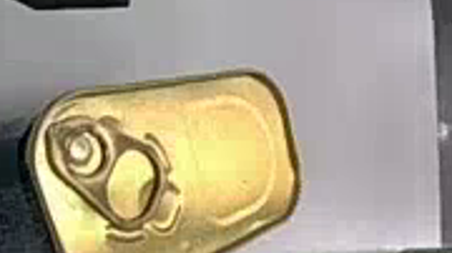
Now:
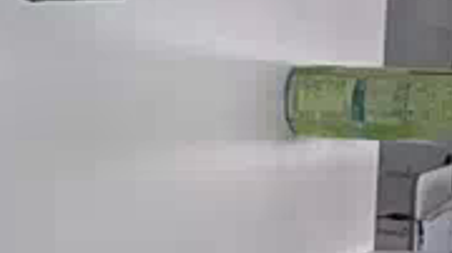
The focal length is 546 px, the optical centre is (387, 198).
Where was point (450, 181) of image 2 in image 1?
out of view
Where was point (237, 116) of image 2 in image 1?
out of view
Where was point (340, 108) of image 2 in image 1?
out of view
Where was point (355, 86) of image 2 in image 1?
out of view
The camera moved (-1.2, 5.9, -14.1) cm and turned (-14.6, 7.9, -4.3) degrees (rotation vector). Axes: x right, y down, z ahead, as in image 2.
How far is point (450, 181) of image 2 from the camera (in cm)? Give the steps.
Same point in image 1: out of view, so can't triangulate
Depth by eye ≈ 146.8 cm
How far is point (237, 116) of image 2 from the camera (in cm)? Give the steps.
Same point in image 1: out of view, so can't triangulate
Depth by eye ≈ 35.6 cm
